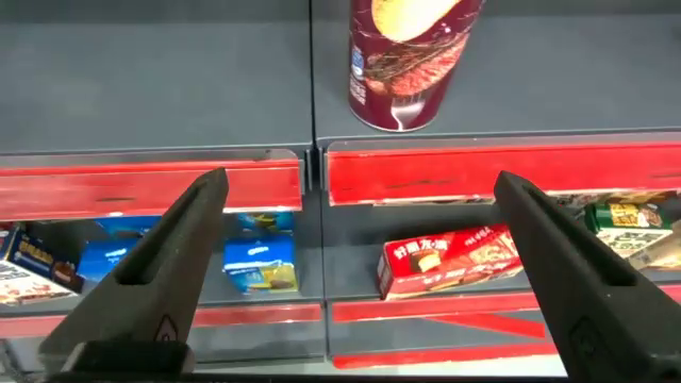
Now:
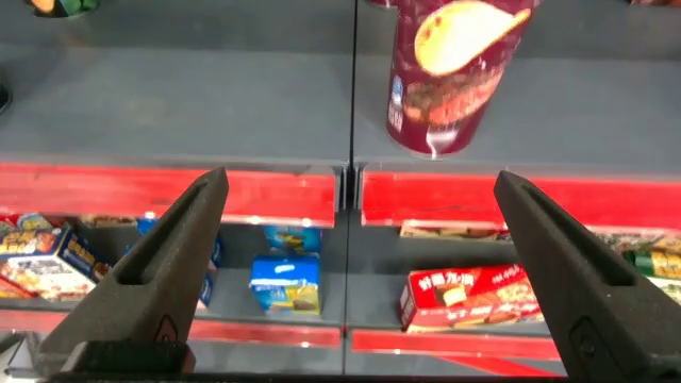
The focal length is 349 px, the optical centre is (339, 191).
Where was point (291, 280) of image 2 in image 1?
[265, 262]
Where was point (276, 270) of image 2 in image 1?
[249, 253]
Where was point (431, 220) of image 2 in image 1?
[402, 197]
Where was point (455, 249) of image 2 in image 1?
[428, 214]
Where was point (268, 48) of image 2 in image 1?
[215, 18]
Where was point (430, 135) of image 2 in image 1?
[395, 108]
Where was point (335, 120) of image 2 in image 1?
[294, 97]
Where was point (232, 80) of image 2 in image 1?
[176, 57]
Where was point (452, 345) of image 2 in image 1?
[431, 307]
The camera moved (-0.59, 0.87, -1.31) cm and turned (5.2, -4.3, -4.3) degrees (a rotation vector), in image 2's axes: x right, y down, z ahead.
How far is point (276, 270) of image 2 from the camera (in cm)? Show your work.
Match in image 1: (249, 253)
Lens distortion: small
Corrected for the turn = (249, 253) rotated by (-5.2, 4.3, 4.3) degrees = (269, 279)
Shift in y = 279 − 270 = 9 px, too small to triangulate
Depth by eye ≈ 47.7 cm
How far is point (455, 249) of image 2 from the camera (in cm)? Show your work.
Match in image 1: (428, 214)
Lens distortion: small
Corrected for the turn = (428, 214) rotated by (-5.2, 4.3, 4.3) degrees = (454, 255)
Shift in y = 255 − 249 = 6 px, too small to triangulate
Depth by eye ≈ 62.6 cm
